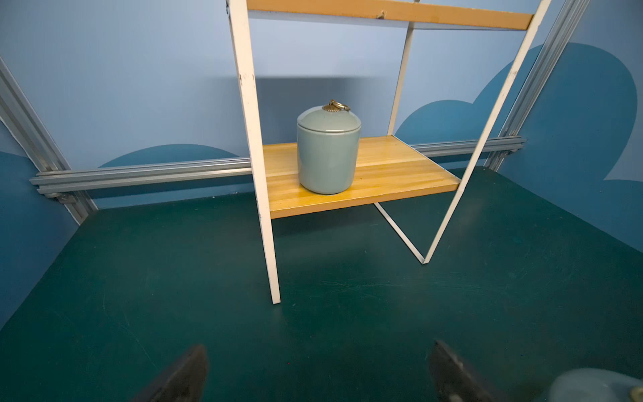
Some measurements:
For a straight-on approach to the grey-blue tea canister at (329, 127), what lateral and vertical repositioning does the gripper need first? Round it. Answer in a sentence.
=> The move is 1 centimetre to the right and 6 centimetres up.
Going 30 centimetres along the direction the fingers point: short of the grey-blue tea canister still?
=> no
